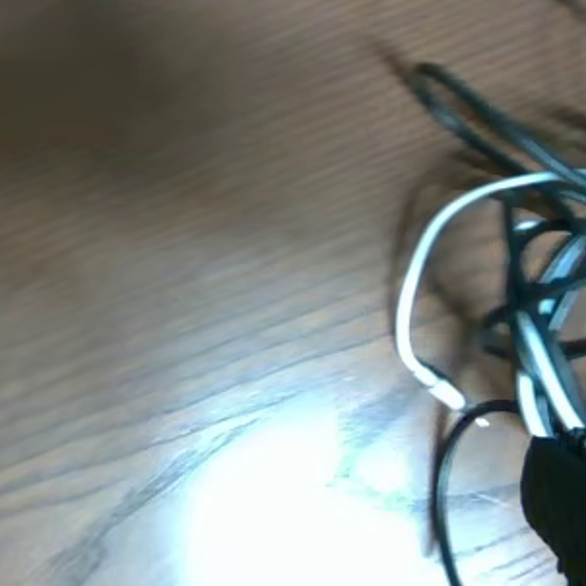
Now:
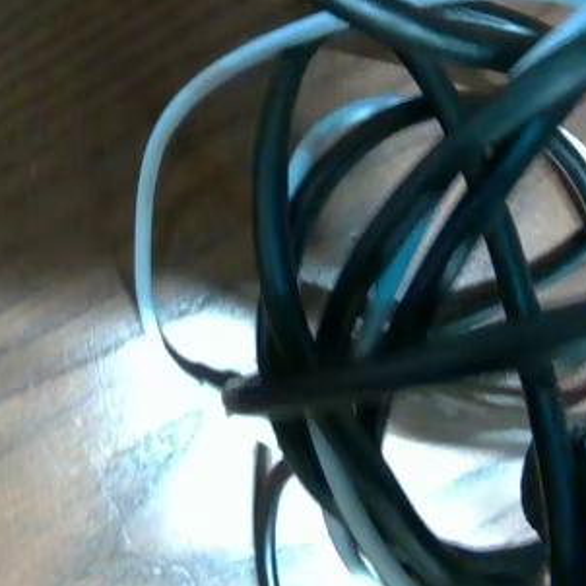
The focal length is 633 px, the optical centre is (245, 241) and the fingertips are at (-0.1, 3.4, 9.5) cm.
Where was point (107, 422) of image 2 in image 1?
[361, 384]
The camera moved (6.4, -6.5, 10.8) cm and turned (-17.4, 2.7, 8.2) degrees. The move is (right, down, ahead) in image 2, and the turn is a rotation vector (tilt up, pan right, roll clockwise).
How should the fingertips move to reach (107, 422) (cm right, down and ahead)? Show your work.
Same point in image 1: (361, 384)
Lens distortion: small
Without the rotation = (361, 384) rotated by (17.4, -2.7, -8.2) degrees = (334, 174)
Shift in y = 174 - 422 = -248 px
Pixels from centre = 174 - 241 = -67 px
Depth = (focal length × move down - pixels from centre × move ahead) / shift = (633 × (-6.5) - (-67) × 10.8) / (-248) = (-4114.5 - (-723.6)) / (-248) = -3390.9 / (-248) = 13.7 cm
Right of the camera = (x - centre x) × depth / focal length = (107 - 245) × 13.7 / 633 = -3.0 cm
Down from the camera = (y - centre y) × depth / focal length = (422 - 241) × 13.7 / 633 = 3.9 cm
From the fingertips = (right, down, depth) - fingertips = (-3.0, 3.9, 13.7) - (-0.1, 3.4, 9.5) = (-2.9, 0.5, 4.2) cm
Between the fingers? no
